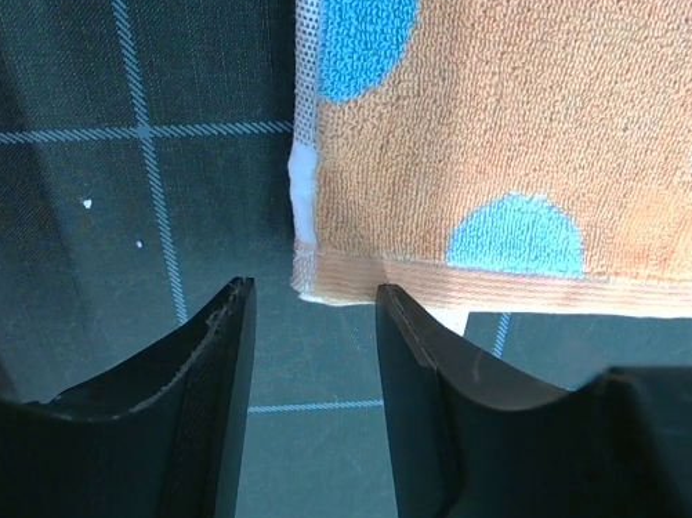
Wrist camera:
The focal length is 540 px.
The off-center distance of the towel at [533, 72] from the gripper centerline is 5.2 cm right.
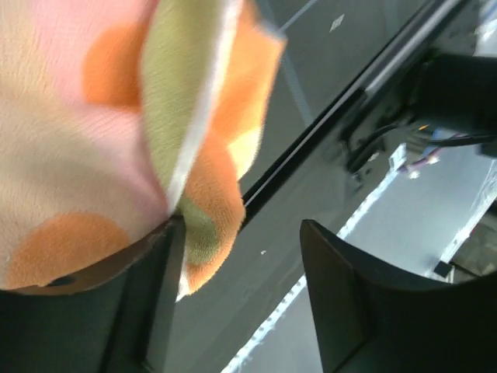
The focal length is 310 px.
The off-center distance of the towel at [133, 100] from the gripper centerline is 4.6 cm left.
